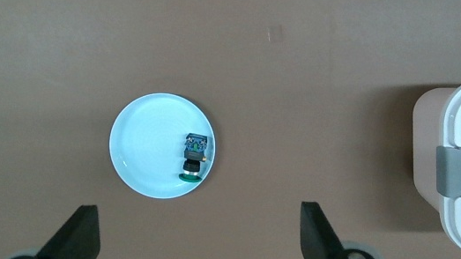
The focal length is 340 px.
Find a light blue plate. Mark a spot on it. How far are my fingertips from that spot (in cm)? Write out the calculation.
Where the fingertips would meet: pixel (201, 209), depth ≈ 16.4 cm
Light blue plate: pixel (151, 129), depth ≈ 60.2 cm
Ahead = object depth − fingertip depth = 60.2 − 16.4 = 43.8 cm
Right of the fingertips ≈ -11.7 cm
Down from the fingertips ≈ 2.5 cm
Distance = √(ahead² + right² + down²) = √(43.8² + (-11.7)² + 2.5²) = 45.4 cm
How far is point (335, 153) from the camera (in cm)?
58.9
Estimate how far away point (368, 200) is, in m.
0.589
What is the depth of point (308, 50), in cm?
58.4
